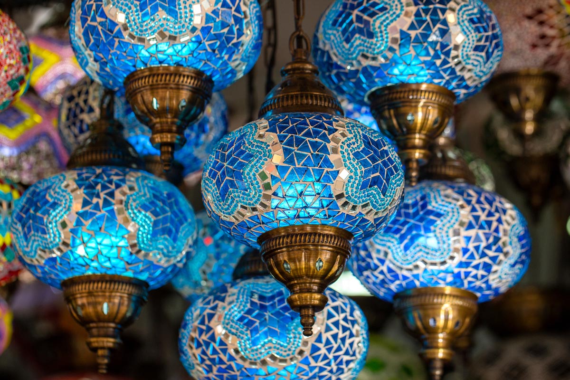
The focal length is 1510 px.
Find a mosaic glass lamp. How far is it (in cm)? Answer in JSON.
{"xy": [302, 184], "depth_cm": 119.9}
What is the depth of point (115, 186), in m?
1.39
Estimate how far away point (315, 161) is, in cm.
120.5
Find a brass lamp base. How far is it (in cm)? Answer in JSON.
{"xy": [307, 264], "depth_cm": 123.0}
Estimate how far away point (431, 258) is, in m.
1.45
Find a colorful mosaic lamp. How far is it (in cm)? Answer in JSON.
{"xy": [104, 232], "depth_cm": 136.3}
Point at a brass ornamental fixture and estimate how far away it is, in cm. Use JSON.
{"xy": [413, 119], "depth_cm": 139.6}
